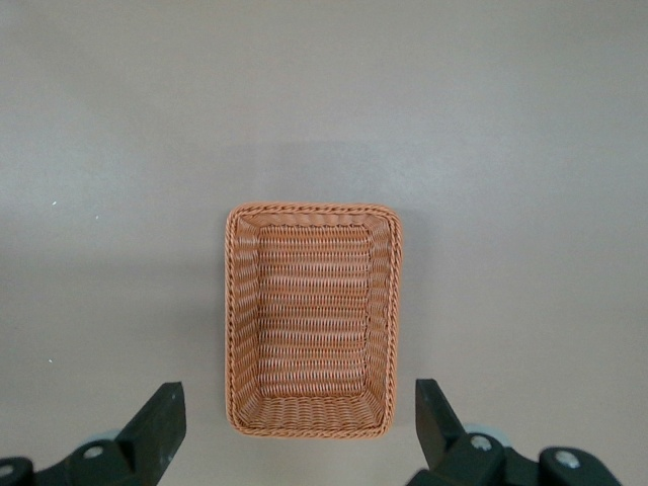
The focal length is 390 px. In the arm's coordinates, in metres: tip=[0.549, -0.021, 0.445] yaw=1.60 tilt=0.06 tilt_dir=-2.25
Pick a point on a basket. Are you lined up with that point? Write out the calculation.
Basket: pixel (314, 268)
Spot straight below the gripper: (329, 261)
Offset right in the picture: about -0.023 m
Offset up in the picture: about -0.011 m
Picture right, in the arm's axes = (cos(yaw), sin(yaw)) = (cos(1.60), sin(1.60)) = (-0.029, 1.000)
Picture up, in the arm's axes = (-sin(yaw), cos(yaw)) = (-1.000, -0.029)
Move = offset right * picture right + offset up * picture up = -0.023 * (-0.029, 1.000) + (-0.011) * (-1.000, -0.029) = (0.012, -0.023) m
Goal = tip + move = (0.549, -0.021) + (0.012, -0.023) = (0.561, -0.044) m
Length of the move = sqrt(0.012^2 + (-0.023)^2) = 0.026 m
Lined up (within 0.02 m)? 0.026 >= 0.02, so no
